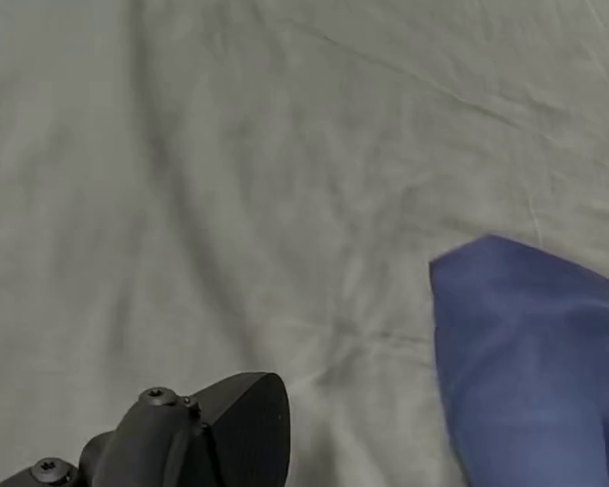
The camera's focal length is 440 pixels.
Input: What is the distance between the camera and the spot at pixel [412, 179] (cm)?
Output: 22.2 cm
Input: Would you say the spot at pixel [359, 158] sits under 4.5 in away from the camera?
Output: No
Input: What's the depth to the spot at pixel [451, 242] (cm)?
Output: 21.2 cm
